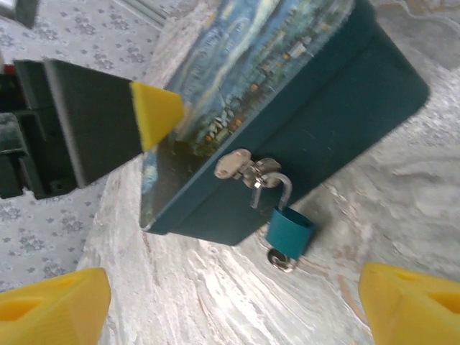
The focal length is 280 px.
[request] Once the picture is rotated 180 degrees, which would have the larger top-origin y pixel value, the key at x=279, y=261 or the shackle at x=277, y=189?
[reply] the shackle
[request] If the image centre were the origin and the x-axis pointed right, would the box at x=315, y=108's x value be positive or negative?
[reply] positive
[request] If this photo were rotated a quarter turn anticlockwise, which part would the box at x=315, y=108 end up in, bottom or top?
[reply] top
